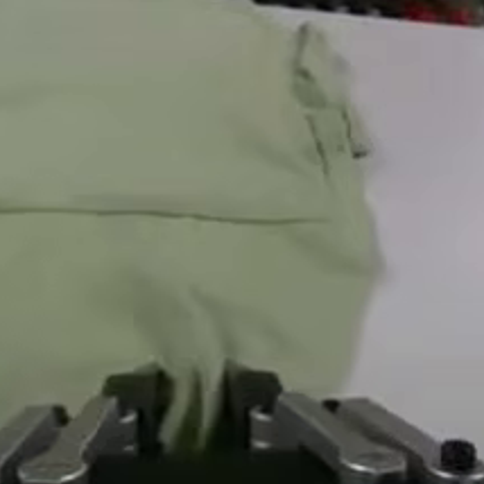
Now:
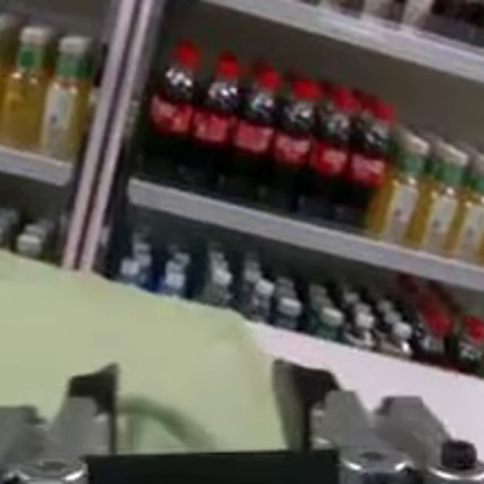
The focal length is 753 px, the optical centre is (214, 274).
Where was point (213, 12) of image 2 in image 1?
out of view
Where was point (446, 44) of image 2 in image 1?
out of view
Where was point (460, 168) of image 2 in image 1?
out of view
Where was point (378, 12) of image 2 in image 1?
out of view
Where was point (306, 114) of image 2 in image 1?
out of view
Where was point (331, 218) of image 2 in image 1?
out of view
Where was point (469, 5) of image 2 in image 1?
out of view
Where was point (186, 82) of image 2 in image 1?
out of view
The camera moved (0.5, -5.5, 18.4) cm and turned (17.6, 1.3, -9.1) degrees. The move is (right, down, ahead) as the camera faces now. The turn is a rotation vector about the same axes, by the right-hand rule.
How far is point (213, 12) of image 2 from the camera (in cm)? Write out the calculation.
Match in image 1: out of view, so can't triangulate
Depth ~ 148.5 cm
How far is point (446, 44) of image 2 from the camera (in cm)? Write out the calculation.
Match in image 1: out of view, so can't triangulate
Depth ~ 130.3 cm
